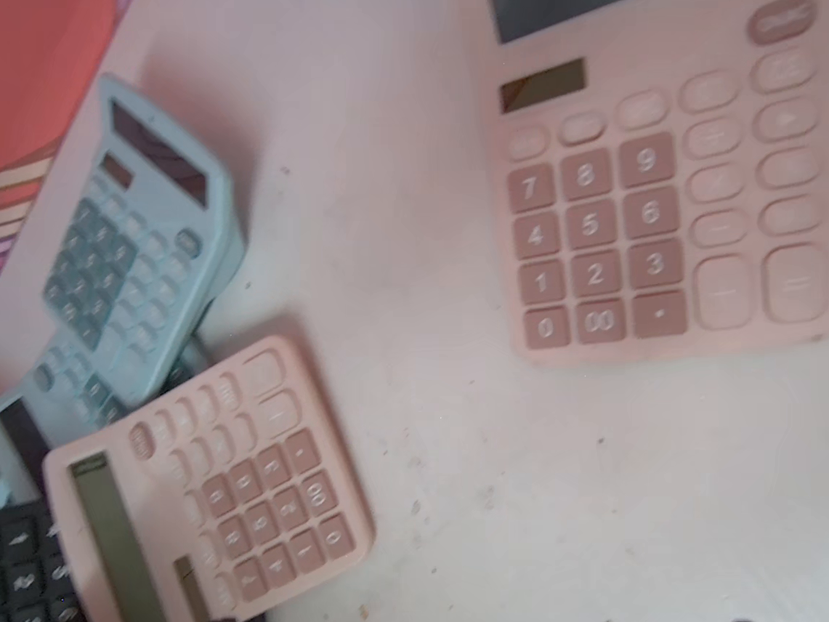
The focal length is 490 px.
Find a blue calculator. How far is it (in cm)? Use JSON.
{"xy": [147, 260], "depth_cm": 27.5}
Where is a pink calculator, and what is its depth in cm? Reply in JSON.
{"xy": [661, 63], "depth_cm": 16.7}
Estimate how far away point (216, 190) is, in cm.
24.8
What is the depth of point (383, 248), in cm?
24.5
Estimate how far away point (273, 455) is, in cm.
24.8
